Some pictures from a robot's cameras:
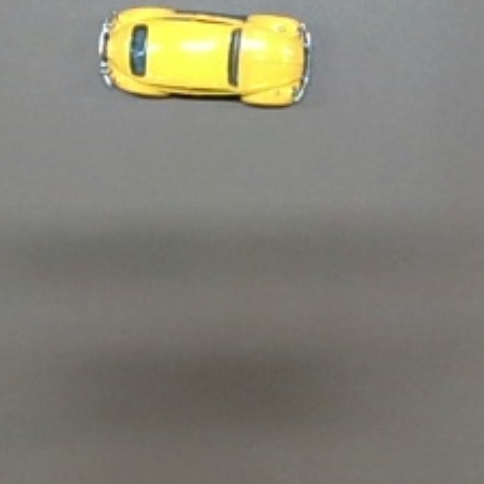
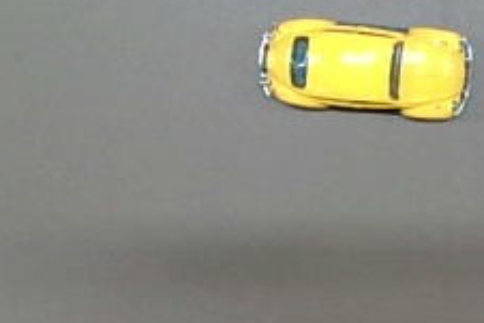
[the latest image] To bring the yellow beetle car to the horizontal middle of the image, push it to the left.
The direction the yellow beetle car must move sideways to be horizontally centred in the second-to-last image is right.
